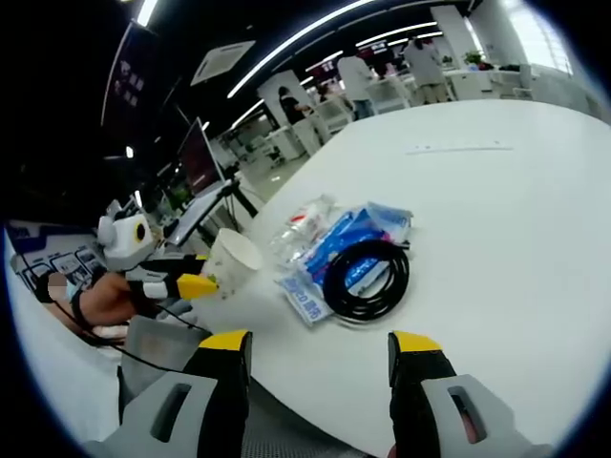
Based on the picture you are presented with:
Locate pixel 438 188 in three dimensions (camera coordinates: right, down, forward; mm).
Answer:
(227, -91, 315)

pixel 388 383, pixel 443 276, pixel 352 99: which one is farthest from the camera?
pixel 352 99

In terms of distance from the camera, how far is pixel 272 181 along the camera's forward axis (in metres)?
3.632

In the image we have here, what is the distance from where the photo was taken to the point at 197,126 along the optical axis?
1.591ft

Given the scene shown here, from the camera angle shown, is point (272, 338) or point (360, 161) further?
point (360, 161)

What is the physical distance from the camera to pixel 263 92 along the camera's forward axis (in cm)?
406.1

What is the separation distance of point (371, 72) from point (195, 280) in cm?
322.2

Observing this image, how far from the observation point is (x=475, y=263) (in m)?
0.189

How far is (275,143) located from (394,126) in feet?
12.479

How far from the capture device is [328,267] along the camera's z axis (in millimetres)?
271

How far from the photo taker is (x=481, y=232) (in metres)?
0.210

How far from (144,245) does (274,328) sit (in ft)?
0.756

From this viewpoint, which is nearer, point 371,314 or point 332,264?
point 371,314

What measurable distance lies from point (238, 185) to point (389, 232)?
671 mm

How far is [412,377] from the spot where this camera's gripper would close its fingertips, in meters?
0.078

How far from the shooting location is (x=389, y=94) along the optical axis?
1975 millimetres

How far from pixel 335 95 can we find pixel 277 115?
248.0cm

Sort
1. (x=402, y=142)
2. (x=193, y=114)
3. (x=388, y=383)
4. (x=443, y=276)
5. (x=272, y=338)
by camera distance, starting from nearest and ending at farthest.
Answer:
(x=388, y=383)
(x=443, y=276)
(x=272, y=338)
(x=402, y=142)
(x=193, y=114)

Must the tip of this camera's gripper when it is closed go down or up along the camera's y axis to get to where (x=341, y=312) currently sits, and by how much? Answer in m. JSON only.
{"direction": "down", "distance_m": 0.034}

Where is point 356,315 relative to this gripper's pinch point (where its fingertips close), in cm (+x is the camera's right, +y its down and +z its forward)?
(3.6, 3.5, 9.2)

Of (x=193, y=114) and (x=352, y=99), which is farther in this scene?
(x=193, y=114)

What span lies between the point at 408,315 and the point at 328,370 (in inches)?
4.36

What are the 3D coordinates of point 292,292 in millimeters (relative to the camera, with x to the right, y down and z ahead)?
(-33, 78, 282)

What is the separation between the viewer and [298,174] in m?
0.760

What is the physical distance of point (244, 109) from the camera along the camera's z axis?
4205mm

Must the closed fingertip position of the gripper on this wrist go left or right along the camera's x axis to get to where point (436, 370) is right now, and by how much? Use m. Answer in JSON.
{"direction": "right", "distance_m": 0.033}

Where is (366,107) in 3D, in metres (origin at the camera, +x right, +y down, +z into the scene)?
(0.734, -1.895, 2.423)
